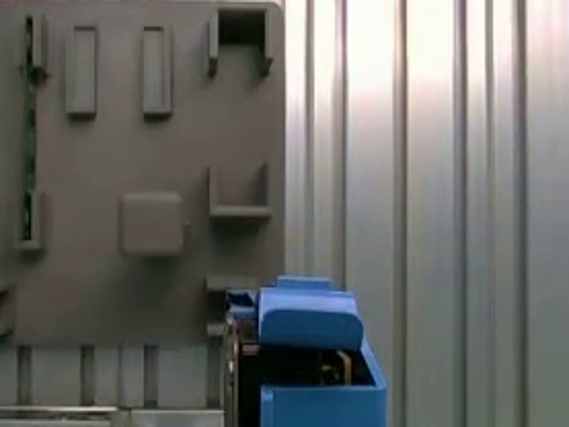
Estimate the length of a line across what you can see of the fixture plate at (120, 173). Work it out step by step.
Physical size ≈ 21.6 cm
Edge pixels: (117, 346), (120, 1)
Size in the image = √((120 − 117)² + (346 − 1)²) = 345 px
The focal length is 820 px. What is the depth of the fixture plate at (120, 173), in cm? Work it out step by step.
Distance from the camera = focal length × physical size ÷ size in the image = 820 × 21.6 ÷ 345 = 51.3 cm
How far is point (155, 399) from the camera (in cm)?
51.3
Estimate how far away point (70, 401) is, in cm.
51.0
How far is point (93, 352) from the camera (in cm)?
51.3
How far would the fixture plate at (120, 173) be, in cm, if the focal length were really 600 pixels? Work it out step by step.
Distance from the camera = focal length × physical size ÷ size in the image = 600 × 21.6 ÷ 345 = 37.6 cm
